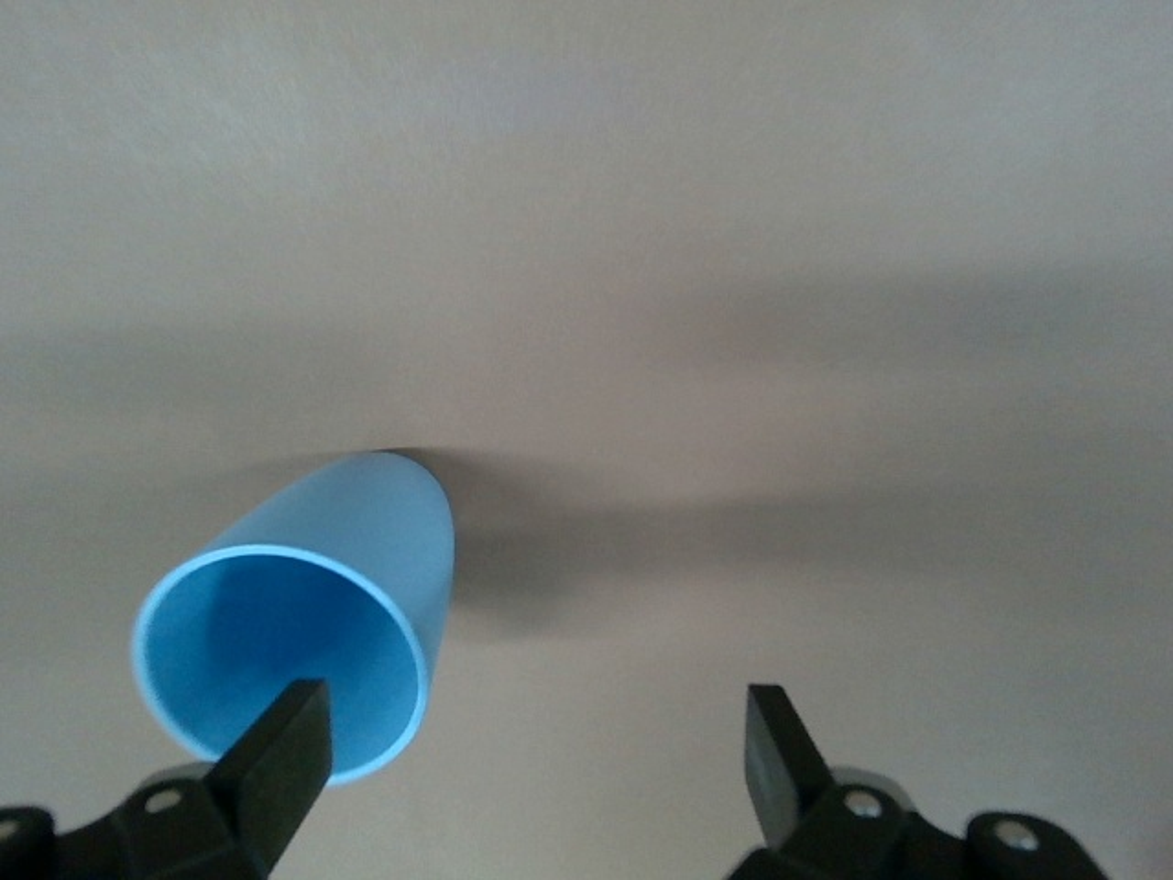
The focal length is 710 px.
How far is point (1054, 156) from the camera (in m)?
0.239
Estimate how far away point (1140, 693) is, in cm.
31.0
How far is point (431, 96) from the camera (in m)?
0.239
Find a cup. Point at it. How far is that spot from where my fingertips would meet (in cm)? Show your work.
Where the fingertips would meet: at (544, 701), depth ≈ 16.4 cm
Cup: at (327, 585), depth ≈ 27.0 cm
Forward = object depth - fingertip depth = 27.0 - 16.4 = 10.6 cm
Right of the fingertips ≈ -9.0 cm
Down from the fingertips ≈ -0.5 cm
Total distance = √(forward² + right² + down²) = √(10.6² + (-9.0)² + (-0.5)²) = 13.9 cm
